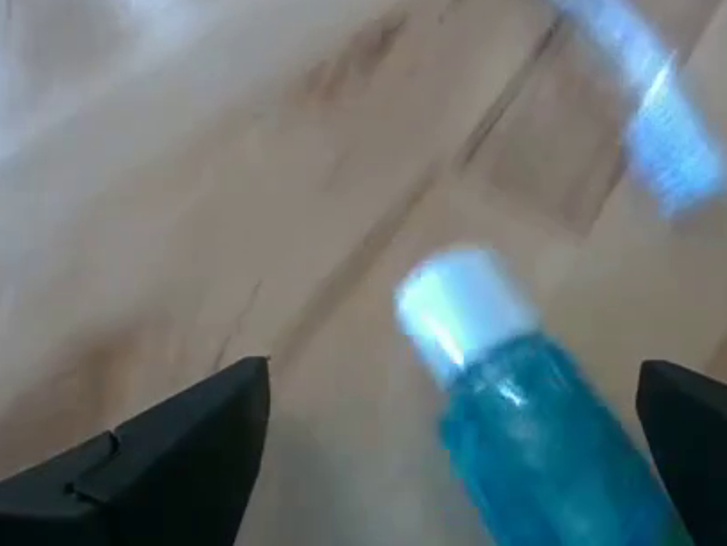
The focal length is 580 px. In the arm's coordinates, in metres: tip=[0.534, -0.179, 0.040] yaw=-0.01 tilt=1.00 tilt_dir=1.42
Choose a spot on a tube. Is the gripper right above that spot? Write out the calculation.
Tube: at (631, 93)
Spot straight below the gripper: (449, 391)
Error right in the image ≈ 0.068 m
Error up in the image ≈ 0.115 m
Image right, in the arm's axes = (cos(yaw), sin(yaw)) = (cos(-0.01), sin(-0.01)) = (1.000, -0.010)
Image up, in the arm's axes = (-sin(yaw), cos(yaw)) = (0.010, 1.000)
Move = error right * image right + error up * image up = 0.068 * (1.000, -0.010) + 0.115 * (0.010, 1.000) = (0.069, 0.114) m
New position = tip + move = (0.534, -0.179) + (0.069, 0.114) = (0.603, -0.065) m
Distance to move = sqrt(0.069^2 + 0.114^2) = 0.133 m
Lined up (within 0.02 m)? 0.133 >= 0.02, so no
